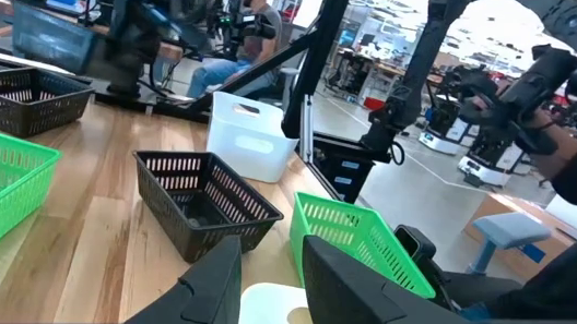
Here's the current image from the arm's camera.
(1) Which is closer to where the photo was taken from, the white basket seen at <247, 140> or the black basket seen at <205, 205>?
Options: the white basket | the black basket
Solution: the black basket
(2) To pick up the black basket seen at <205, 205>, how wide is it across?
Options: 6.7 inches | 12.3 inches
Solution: 6.7 inches
